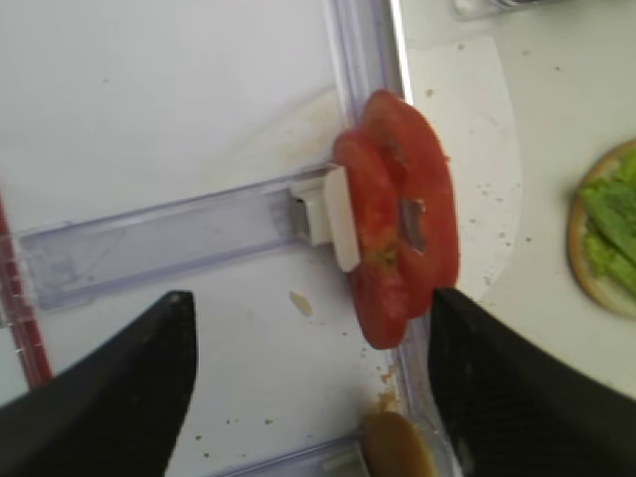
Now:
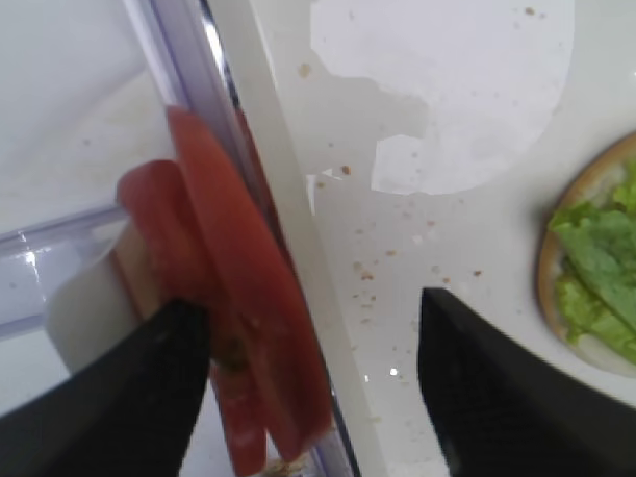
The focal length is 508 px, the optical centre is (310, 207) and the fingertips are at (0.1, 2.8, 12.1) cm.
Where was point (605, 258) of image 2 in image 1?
[615, 215]
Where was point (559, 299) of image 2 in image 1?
[587, 250]
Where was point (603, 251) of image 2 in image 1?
[613, 210]
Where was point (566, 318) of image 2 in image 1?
[593, 263]
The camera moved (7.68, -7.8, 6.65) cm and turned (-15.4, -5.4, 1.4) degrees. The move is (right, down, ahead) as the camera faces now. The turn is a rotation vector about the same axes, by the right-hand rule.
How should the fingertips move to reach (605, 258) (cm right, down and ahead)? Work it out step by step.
Match in image 1: (615, 215)
Lens distortion: small
Without the rotation = (615, 215) rotated by (15.4, 5.4, -1.4) degrees = (696, 62)
Parallax in y = 62 - 258 = -196 px
Pixels from centre = 62 - 207 = -145 px
Depth = (focal length * move down - pixels from centre * move ahead) / parallax = (508 * (-7.8) - (-145) * 6.65) / (-196) = (-3962.4 - (-964.25)) / (-196) = -2998.15 / (-196) = 15.3 cm
Right of the camera = (x - centre x) * depth / focal length = (605 - 310) * 15.3 / 508 = 8.9 cm
Down from the camera = (y - centre y) * depth / focal length = (258 - 207) * 15.3 / 508 = 1.5 cm
Offset = (right, down, depth) - fingertips = (8.9, 1.5, 15.3) - (0.1, 2.8, 12.1) = (8.8, -1.3, 3.2) cm
Between the fingers? no
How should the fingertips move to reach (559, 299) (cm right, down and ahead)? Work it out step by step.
Match in image 1: (587, 250)
Lens distortion: small
Without the rotation = (587, 250) rotated by (15.4, 5.4, -1.4) degrees = (657, 103)
Parallax in y = 103 - 299 = -196 px
Pixels from centre = 103 - 207 = -104 px
Depth = (focal length * move down - pixels from centre * move ahead) / parallax = (508 * (-7.8) - (-104) * 6.65) / (-196) = (-3962.4 - (-691.6)) / (-196) = -3270.8 / (-196) = 16.7 cm
Right of the camera = (x - centre x) * depth / focal length = (559 - 310) * 16.7 / 508 = 8.2 cm
Down from the camera = (y - centre y) * depth / focal length = (299 - 207) * 16.7 / 508 = 3.0 cm
Offset = (right, down, depth) - fingertips = (8.2, 3.0, 16.7) - (0.1, 2.8, 12.1) = (8.1, 0.2, 4.6) cm
Between the fingers? no
